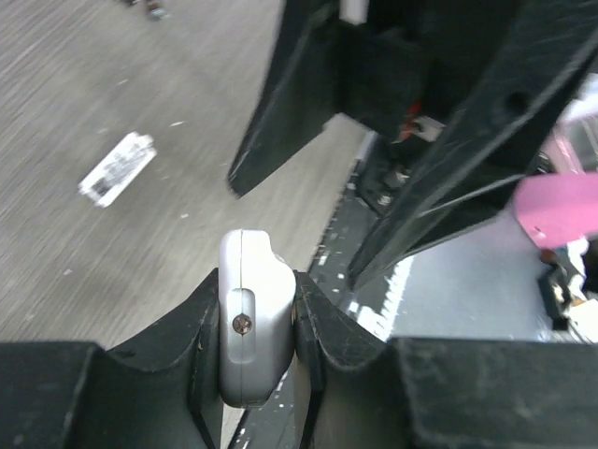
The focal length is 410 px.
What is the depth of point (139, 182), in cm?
30.4
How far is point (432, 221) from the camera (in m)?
0.16
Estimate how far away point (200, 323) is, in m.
0.09
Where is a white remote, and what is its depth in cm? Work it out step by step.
Location: (257, 278)
Edges: (257, 230), (257, 405)
Size in pixels = 405 − 230 = 175 px
Actual size ≈ 4.6 cm
Distance = focal length × actual size ÷ size in pixels = 410 × 4.6 ÷ 175 = 10.8 cm
